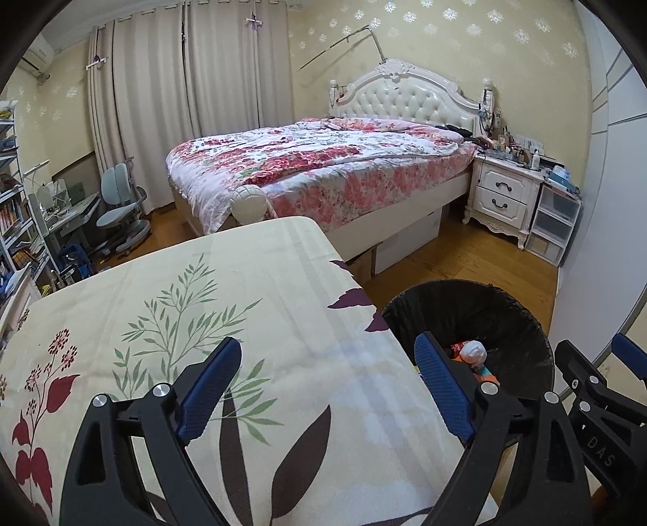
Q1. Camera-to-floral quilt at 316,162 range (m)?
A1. 0.758

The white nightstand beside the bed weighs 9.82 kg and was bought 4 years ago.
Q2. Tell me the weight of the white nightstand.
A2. The white nightstand weighs 9.82 kg.

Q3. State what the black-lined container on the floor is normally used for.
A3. It is normally used for holding rubbish until it is thrown out.

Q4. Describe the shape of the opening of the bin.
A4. The bin's opening is round.

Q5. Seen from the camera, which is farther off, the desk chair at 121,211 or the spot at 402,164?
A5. desk chair at 121,211

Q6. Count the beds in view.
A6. One bed

